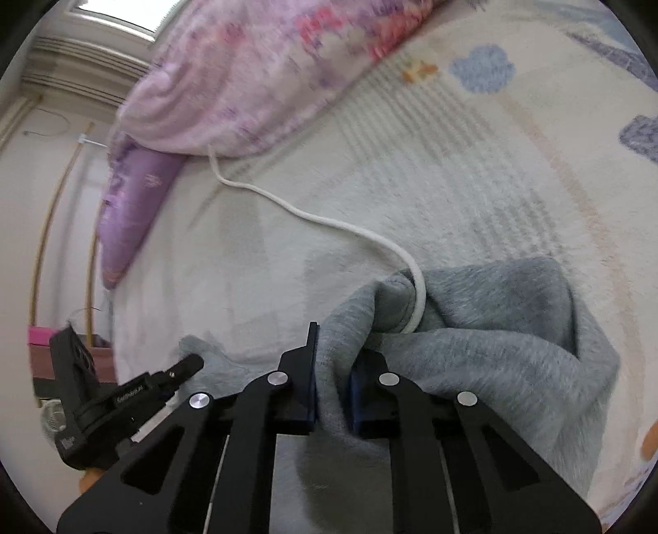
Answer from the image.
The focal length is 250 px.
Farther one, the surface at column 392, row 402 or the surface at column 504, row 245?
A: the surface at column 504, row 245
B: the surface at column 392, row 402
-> A: the surface at column 504, row 245
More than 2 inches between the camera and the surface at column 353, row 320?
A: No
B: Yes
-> B: Yes
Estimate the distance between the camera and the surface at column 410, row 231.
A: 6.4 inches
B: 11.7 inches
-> A: 6.4 inches
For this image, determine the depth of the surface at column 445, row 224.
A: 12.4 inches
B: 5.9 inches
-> B: 5.9 inches
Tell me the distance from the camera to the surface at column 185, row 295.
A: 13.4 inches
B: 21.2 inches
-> A: 13.4 inches
